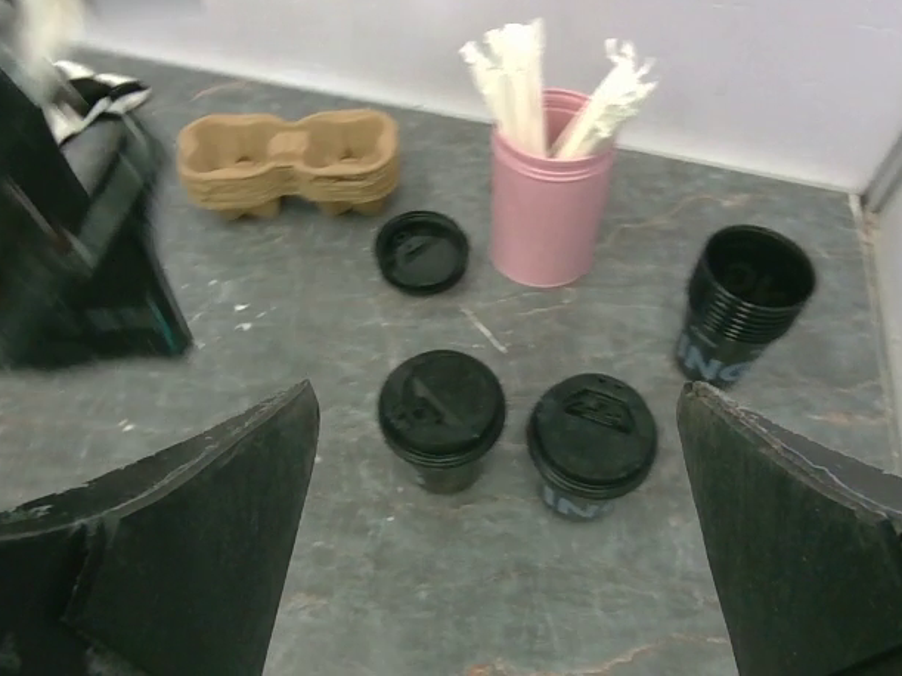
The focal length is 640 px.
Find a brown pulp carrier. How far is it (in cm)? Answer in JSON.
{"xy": [260, 158], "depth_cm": 66.9}
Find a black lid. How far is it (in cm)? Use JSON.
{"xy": [421, 239], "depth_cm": 64.1}
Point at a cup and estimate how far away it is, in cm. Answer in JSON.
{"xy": [752, 284], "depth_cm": 53.8}
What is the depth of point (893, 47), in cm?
64.7
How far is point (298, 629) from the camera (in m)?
0.44
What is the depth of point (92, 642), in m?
0.07
